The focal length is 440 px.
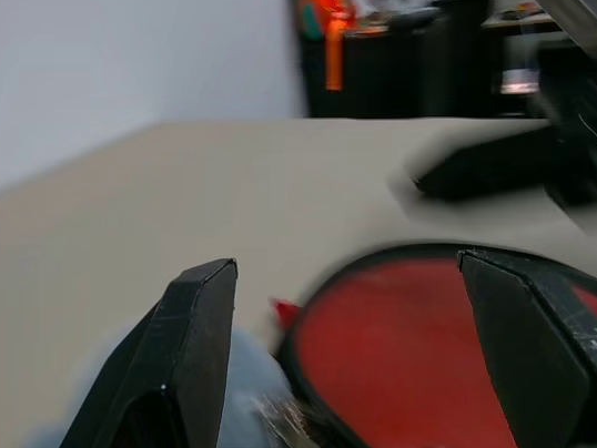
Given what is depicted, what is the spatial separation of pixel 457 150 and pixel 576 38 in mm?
54

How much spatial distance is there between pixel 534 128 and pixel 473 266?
8.5cm

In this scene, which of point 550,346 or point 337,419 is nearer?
point 550,346

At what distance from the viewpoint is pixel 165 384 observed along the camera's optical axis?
0.200 feet

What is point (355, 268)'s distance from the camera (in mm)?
276

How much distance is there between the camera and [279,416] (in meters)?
0.183

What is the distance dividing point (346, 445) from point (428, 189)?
0.105 metres

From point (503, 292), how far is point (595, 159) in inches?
3.72

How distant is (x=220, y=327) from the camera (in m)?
0.086

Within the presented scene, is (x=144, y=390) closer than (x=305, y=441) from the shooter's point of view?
Yes

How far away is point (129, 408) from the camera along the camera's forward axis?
0.194 feet

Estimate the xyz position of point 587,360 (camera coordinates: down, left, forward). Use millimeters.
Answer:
(20, -41, 61)

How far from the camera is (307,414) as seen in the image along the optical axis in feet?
0.598

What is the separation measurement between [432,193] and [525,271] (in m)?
0.097

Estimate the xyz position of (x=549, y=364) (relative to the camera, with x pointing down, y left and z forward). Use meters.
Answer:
(0.022, -0.039, 0.068)

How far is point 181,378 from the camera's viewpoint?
6.4 centimetres

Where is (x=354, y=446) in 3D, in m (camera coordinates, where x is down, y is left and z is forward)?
(0.085, -0.021, 0.165)

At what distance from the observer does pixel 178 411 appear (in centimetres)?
6.2

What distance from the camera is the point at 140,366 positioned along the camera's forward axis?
64mm
